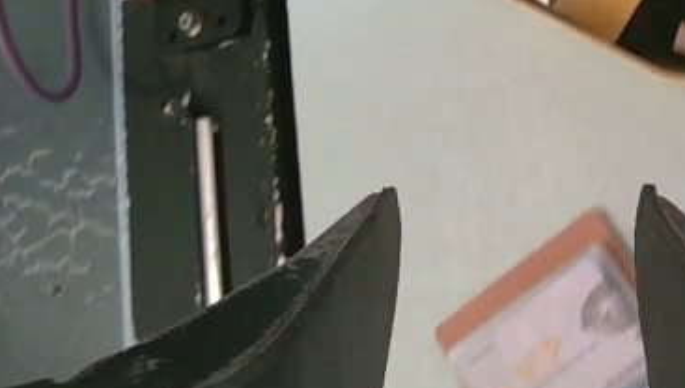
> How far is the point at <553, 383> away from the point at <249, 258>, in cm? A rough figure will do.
The distance is about 19cm.
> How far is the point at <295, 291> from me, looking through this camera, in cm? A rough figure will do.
Looks like 10cm.
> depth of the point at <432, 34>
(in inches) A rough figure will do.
Around 16in.
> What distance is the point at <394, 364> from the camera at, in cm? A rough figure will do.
Somewhere near 42cm.
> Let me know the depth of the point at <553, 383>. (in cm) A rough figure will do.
Roughly 36cm.
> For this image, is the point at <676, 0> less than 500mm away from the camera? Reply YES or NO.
YES.
